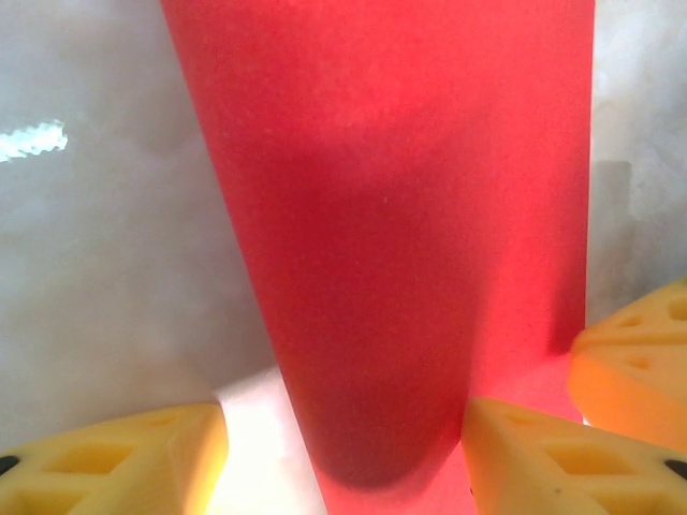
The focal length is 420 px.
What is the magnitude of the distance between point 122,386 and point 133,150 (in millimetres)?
44

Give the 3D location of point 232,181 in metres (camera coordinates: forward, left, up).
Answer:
(0.071, 0.018, 0.013)

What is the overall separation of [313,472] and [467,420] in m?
0.04

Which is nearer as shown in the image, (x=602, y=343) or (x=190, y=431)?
(x=190, y=431)

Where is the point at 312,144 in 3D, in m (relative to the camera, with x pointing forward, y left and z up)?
(0.071, 0.004, 0.020)

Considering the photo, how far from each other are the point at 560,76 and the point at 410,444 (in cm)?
8.9

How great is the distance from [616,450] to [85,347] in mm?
91

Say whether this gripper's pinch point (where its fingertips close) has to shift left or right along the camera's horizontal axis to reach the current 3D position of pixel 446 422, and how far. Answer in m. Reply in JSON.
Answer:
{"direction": "right", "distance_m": 0.026}

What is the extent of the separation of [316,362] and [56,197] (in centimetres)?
5.5

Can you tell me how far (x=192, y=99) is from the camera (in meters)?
0.07

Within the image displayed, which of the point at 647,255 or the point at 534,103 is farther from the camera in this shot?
the point at 647,255

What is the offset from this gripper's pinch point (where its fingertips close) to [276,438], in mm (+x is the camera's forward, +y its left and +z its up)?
(4, 15, -7)

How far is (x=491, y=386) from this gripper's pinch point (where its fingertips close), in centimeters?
4.2

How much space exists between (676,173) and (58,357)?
0.508 feet

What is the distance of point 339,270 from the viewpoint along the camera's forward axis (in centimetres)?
8.1

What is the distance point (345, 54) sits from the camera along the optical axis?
67 millimetres

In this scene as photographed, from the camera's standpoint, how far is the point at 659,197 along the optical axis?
0.12m

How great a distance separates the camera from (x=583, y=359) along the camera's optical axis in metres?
0.10

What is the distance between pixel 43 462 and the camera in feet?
0.20

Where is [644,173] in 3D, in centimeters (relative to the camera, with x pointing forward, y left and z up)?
(11.1, -8.2, 2.3)

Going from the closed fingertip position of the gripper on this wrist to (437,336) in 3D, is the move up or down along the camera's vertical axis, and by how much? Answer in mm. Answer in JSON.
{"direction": "up", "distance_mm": 17}

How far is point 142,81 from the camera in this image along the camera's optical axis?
2.48 inches

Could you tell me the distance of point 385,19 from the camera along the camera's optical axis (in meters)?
0.07

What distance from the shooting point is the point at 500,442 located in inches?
2.90

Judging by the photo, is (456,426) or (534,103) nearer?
(534,103)

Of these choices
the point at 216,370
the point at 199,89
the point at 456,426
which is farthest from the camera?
the point at 456,426

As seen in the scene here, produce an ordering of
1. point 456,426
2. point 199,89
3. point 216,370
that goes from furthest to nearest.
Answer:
point 456,426 → point 216,370 → point 199,89
